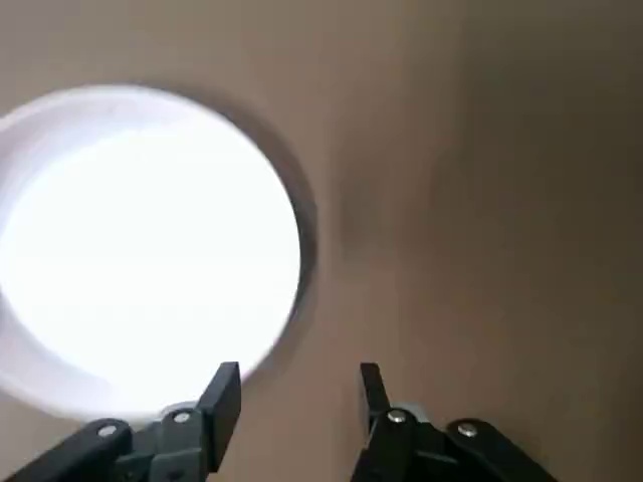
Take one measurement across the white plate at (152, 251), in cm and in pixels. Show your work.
Physical span ≈ 19.7 cm
Opposite edges: (150, 89), (150, 418)
Span in pixels = 418 − 89 = 329 px
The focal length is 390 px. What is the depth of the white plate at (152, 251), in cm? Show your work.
Distance = focal length × physical span / span in pixels = 390 × 19.7 / 329 = 23.4 cm
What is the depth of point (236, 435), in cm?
26.2
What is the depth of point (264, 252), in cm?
24.9
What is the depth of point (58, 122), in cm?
20.9
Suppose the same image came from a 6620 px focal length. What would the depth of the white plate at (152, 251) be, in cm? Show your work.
Distance = focal length × physical span / span in pixels = 6620 × 19.7 / 329 = 396.4 cm
